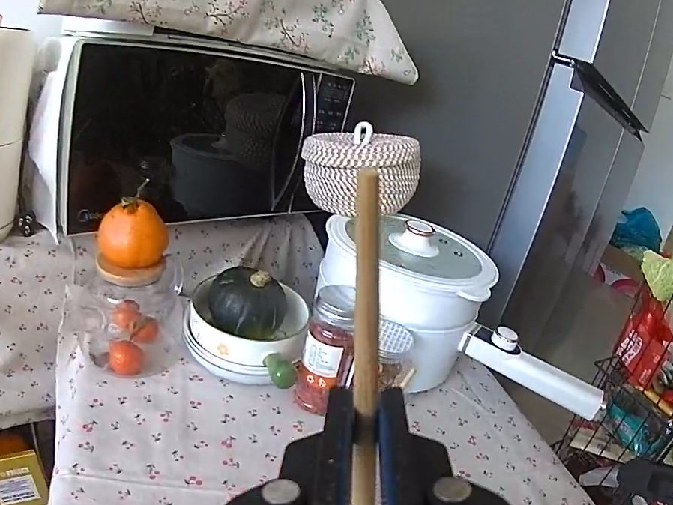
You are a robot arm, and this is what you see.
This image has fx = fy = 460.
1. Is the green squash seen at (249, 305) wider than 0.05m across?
yes
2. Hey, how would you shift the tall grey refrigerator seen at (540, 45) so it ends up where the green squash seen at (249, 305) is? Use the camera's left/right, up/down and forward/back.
left 0.433m, down 0.429m, back 0.132m
